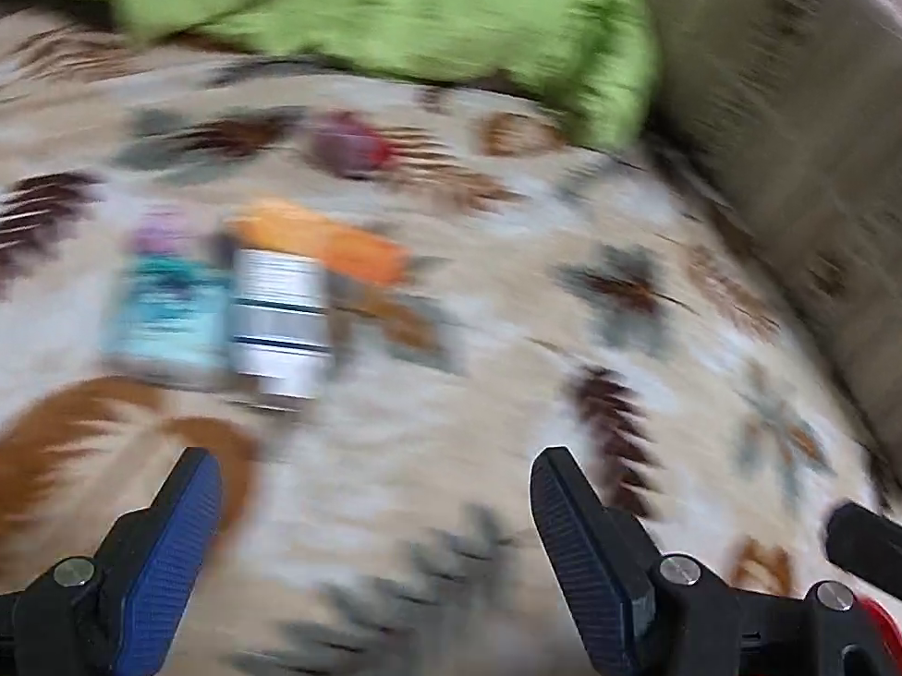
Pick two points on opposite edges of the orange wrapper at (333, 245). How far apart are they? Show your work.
Real span ≈ 10.7 cm
Endpoints: (240, 215), (407, 269)
Span in the image = √((407 - 240)² + (269 - 215)²) = 176 px
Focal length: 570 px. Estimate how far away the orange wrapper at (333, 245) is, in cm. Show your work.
Distance = focal length · real span / span in the image = 570 · 10.7 / 176 = 34.7 cm
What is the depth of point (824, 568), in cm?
30.4
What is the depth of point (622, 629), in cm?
6.9
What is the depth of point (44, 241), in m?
0.292
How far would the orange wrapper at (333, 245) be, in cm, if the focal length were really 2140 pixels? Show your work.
Distance = focal length · real span / span in the image = 2140 · 10.7 / 176 = 130.1 cm
